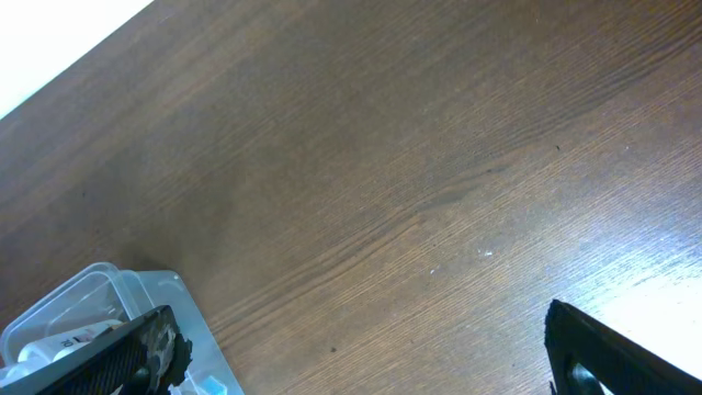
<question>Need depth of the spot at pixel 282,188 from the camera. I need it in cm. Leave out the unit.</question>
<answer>39.3</answer>
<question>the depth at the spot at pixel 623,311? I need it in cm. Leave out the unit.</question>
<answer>31.9</answer>
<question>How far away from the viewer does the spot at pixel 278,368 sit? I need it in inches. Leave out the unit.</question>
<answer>14.5</answer>
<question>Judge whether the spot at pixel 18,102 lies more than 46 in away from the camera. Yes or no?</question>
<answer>No</answer>
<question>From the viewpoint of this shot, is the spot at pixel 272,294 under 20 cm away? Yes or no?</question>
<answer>No</answer>
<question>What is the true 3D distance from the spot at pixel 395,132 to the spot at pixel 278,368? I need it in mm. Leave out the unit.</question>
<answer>276</answer>
